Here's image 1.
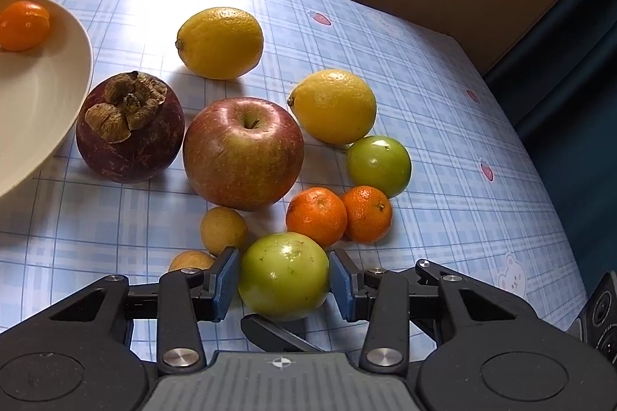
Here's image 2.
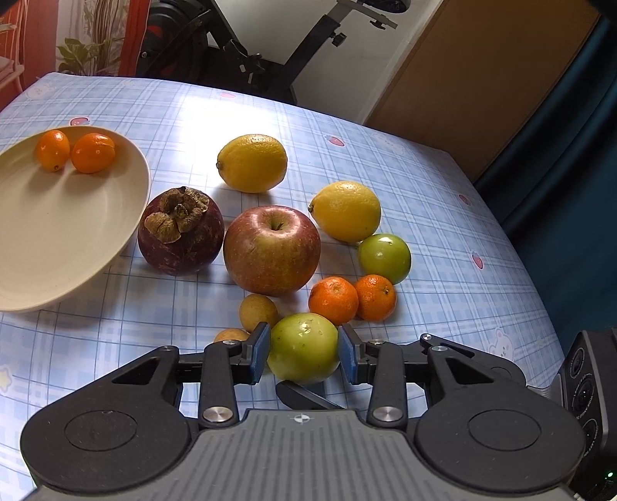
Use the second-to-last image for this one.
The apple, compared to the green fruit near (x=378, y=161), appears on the left side in the image.
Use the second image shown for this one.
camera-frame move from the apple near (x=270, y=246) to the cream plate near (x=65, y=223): 17 cm left, 2 cm up and 0 cm forward
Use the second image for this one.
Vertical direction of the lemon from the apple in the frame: up
